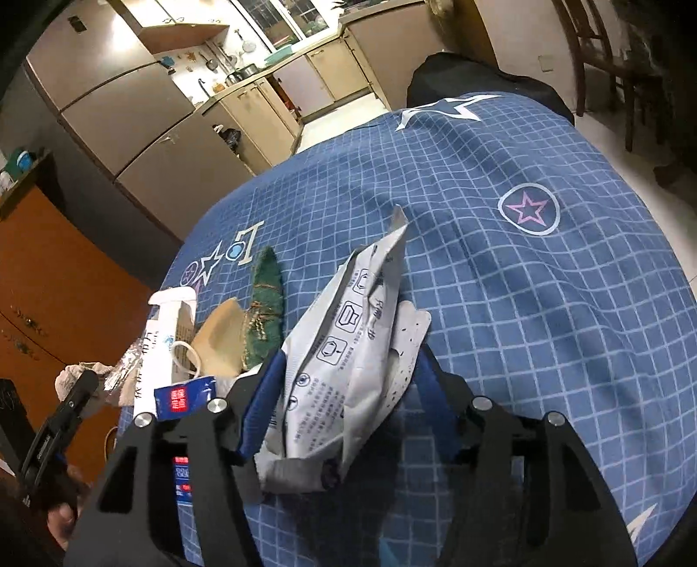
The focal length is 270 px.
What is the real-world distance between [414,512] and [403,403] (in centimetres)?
5.1

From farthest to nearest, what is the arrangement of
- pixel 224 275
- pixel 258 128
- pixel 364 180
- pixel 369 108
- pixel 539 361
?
pixel 369 108 → pixel 258 128 → pixel 224 275 → pixel 364 180 → pixel 539 361

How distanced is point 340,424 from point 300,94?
3061 millimetres

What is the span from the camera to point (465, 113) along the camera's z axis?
21.2cm

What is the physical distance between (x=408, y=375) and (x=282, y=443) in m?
0.06

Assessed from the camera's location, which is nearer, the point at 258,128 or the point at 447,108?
the point at 447,108

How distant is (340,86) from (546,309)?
297.7 centimetres

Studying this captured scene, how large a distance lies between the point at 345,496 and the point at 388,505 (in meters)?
0.02

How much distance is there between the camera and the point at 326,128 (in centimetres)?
205.1

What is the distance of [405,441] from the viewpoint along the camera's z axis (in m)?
0.10

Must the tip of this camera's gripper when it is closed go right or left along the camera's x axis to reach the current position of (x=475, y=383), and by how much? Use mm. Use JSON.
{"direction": "right", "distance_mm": 51}

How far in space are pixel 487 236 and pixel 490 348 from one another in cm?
6.4

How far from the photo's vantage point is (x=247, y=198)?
341mm

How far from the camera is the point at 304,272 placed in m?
0.19

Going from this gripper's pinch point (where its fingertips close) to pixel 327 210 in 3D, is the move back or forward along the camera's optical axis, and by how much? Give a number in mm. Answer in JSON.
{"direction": "forward", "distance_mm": 90}

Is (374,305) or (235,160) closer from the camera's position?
(374,305)

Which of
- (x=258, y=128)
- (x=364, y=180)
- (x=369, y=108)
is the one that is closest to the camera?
(x=364, y=180)

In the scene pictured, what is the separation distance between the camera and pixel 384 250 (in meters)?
0.11

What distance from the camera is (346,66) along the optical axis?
6.584ft

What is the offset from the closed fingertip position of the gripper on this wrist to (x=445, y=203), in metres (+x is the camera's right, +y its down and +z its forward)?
(0.060, -0.091, 0.031)

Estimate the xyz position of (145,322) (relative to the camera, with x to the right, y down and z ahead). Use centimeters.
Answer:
(-74.6, 12.4, 75.2)

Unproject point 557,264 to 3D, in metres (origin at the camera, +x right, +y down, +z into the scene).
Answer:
(0.103, -0.012, 0.104)

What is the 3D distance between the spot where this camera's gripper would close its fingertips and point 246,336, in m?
0.07

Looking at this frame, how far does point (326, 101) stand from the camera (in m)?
2.34

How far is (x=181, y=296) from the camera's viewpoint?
172mm

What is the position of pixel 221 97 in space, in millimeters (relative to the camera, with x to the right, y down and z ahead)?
(-754, -1109, 1120)

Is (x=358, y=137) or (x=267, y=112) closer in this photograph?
(x=358, y=137)
